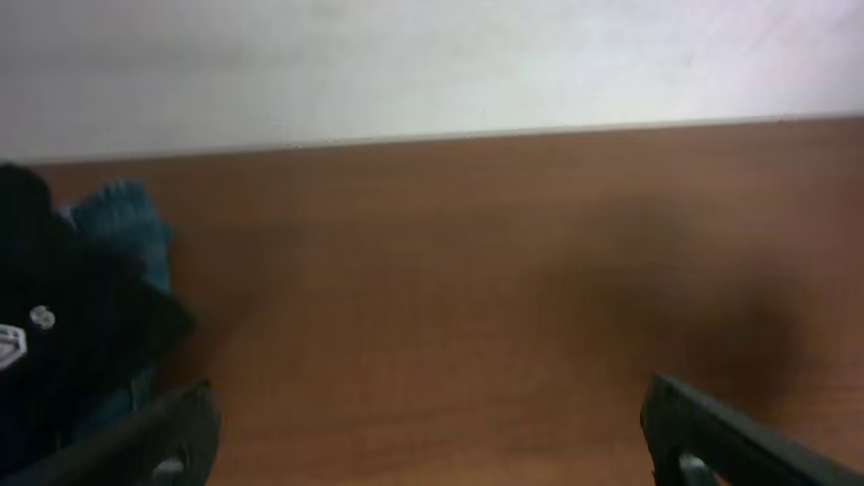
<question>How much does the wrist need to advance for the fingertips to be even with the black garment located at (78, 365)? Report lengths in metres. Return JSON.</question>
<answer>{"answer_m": 0.145}</answer>
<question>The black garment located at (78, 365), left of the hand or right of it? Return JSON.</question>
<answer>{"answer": "left"}</answer>
